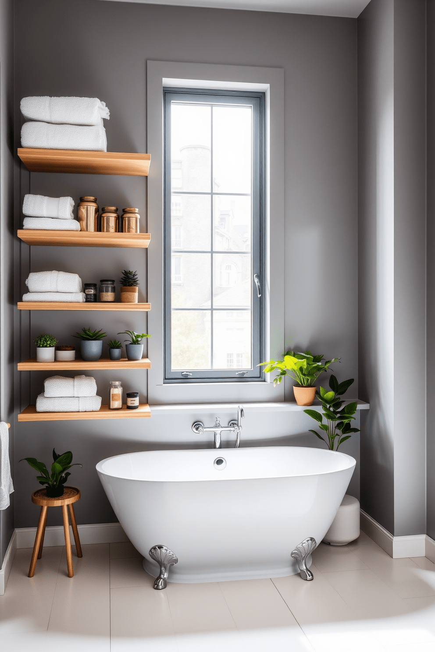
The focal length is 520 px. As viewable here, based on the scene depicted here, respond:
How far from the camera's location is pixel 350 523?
2754mm

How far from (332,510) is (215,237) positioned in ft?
5.26

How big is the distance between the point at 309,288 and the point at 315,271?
11 cm

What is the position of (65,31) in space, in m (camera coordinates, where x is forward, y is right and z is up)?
(2.76, -0.80, 1.56)

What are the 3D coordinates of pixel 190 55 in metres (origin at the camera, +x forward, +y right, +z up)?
(2.87, -0.15, 1.49)

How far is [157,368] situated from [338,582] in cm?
138

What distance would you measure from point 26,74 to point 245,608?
279cm

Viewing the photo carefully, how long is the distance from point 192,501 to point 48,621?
28.6 inches

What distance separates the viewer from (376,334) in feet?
9.35

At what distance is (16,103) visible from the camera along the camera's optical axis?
271cm

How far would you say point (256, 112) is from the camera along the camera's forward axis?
10.0 feet

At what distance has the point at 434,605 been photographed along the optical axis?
86.9 inches

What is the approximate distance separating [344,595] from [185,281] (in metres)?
1.77

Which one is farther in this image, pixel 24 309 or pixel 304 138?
pixel 304 138

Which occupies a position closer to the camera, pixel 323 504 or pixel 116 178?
pixel 323 504

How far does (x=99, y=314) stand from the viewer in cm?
282

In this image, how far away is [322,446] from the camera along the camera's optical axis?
119 inches

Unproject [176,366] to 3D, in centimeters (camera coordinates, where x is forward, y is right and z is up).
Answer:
(301, -24, -24)

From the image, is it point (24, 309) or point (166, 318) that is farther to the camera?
point (166, 318)

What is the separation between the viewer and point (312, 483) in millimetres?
2318

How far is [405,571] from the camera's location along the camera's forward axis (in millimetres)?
2518
